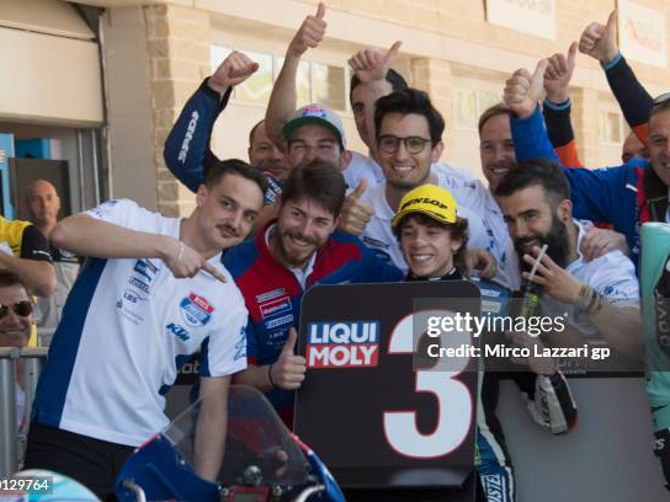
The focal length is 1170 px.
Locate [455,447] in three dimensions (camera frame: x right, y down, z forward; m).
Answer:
(0.41, 0.67, 3.96)

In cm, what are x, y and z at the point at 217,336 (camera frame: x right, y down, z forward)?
(-41, 30, 406)

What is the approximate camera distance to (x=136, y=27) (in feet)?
34.4

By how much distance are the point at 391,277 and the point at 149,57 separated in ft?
21.3

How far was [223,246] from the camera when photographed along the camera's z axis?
4121 mm

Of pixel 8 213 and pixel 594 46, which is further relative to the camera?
pixel 8 213

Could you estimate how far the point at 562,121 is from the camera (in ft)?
17.8

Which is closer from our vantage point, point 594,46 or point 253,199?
point 253,199

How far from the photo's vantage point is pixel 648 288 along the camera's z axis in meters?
3.84

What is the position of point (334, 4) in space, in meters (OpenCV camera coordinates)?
(-0.01, -2.65, 12.49)

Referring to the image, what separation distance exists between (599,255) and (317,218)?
3.42ft

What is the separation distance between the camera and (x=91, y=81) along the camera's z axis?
10.5 metres

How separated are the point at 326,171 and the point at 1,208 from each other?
6.34 m

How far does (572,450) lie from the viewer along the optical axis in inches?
164

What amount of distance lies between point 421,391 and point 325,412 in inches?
13.9

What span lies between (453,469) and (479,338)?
47 cm

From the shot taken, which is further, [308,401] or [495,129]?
[495,129]

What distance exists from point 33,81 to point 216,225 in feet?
20.9

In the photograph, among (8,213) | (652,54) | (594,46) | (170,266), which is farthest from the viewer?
(652,54)

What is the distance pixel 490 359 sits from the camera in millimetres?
4156

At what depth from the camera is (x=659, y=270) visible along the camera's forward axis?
3.77m

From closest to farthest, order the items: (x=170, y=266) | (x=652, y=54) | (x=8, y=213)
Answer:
(x=170, y=266) → (x=8, y=213) → (x=652, y=54)

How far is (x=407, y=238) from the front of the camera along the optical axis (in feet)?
14.1
